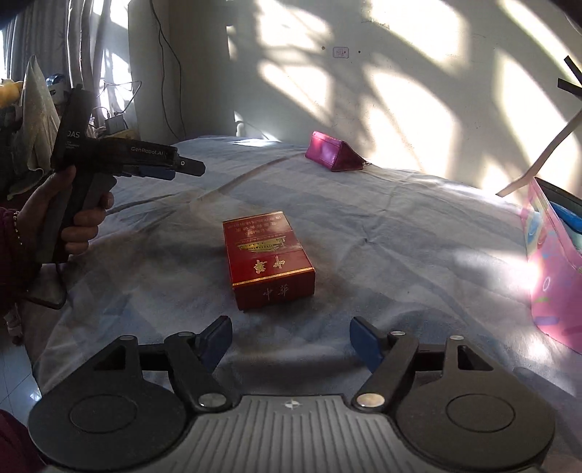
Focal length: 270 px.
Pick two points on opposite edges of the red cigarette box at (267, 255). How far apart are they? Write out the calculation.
Actual size: about 6.6 cm
Edges: (259, 215), (278, 302)
Size in pixels = sqrt((278 - 259)^2 + (302 - 215)^2) = 89 px
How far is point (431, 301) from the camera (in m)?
0.18
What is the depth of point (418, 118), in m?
0.41
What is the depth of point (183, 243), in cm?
24.7
